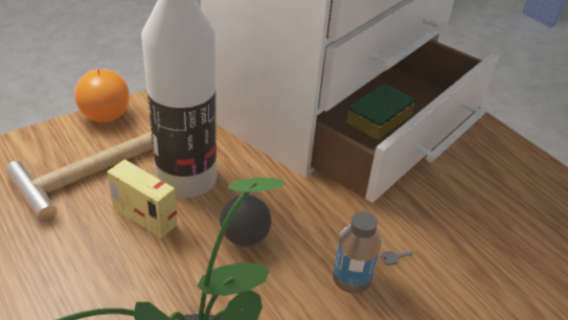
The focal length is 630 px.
The camera is separated from the sponge at [380, 111] by 984 millimetres.
The hammer at [70, 174] sits 865 millimetres from the camera.
The camera is separated from the bottle at [357, 253] by 722 millimetres.
As far as I can tell, the spot at pixel [459, 278] is 797 millimetres from the camera.
The estimated distance from the bottle at [357, 253] to the hammer at [70, 174] is 417 millimetres.
